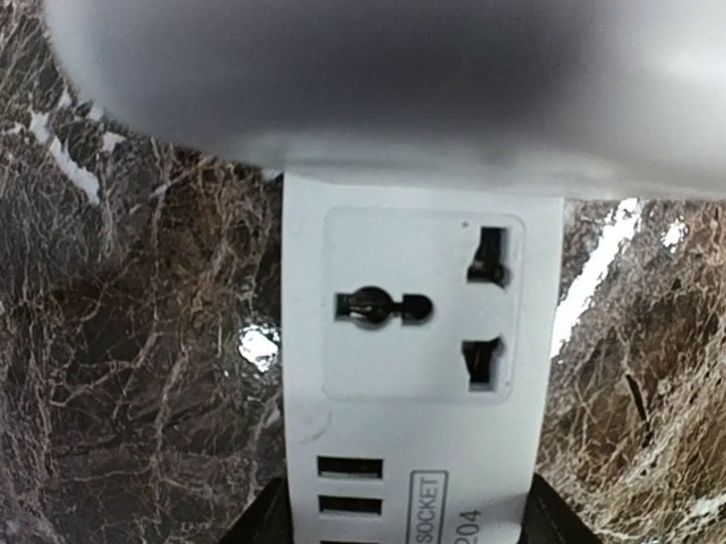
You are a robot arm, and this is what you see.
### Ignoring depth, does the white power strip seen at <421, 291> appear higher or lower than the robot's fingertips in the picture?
higher

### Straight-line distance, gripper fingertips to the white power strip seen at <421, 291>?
5.1 centimeters

